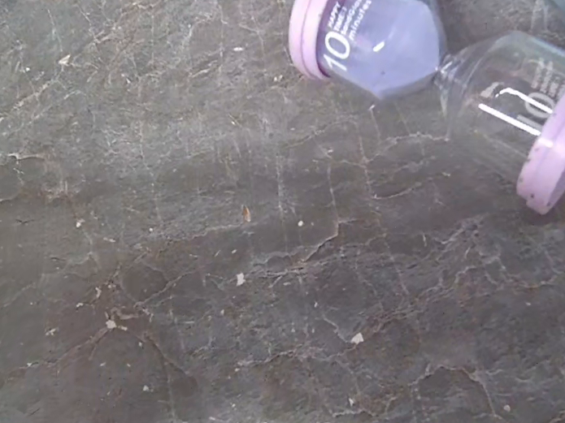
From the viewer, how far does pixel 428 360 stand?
0.182 meters

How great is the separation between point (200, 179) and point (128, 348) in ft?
0.242

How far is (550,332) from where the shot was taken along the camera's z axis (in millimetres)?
169

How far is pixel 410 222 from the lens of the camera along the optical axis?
0.641 ft

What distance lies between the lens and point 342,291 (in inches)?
7.87

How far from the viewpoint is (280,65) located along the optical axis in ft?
0.765

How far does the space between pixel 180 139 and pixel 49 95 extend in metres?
0.084

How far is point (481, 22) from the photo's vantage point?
20.3 centimetres

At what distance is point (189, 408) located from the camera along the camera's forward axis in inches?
8.43

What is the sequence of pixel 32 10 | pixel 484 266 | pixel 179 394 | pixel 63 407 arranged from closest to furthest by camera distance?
pixel 484 266
pixel 179 394
pixel 63 407
pixel 32 10

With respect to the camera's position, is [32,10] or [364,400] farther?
[32,10]

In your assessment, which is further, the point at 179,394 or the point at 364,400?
the point at 179,394

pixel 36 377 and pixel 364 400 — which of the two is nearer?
pixel 364 400

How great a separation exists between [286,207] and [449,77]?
0.077 meters

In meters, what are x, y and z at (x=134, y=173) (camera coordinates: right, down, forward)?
(-0.066, -0.015, 0.251)

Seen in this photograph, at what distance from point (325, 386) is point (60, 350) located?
0.415 ft

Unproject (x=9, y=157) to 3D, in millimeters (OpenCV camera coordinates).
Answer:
(-136, -24, 285)

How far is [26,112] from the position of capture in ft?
0.941

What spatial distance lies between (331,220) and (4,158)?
0.586ft

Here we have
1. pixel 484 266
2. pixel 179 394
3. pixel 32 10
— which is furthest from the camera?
pixel 32 10

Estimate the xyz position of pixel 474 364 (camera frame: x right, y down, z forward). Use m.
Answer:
(0.064, 0.048, 0.176)

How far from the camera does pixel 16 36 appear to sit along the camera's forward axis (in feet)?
0.990

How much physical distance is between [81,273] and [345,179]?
0.419 ft
